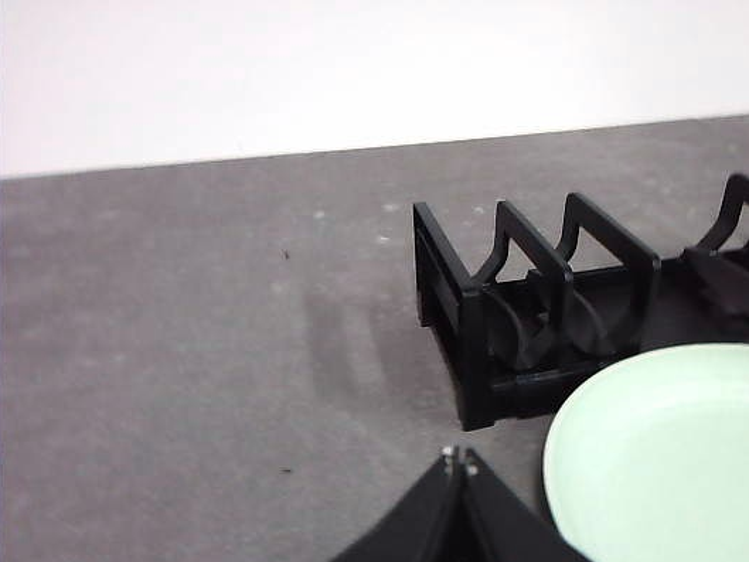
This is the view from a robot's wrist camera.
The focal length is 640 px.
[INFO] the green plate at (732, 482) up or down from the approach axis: Down.
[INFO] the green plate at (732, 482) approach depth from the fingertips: 5.2 inches.
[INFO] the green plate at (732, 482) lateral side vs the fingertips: Right.
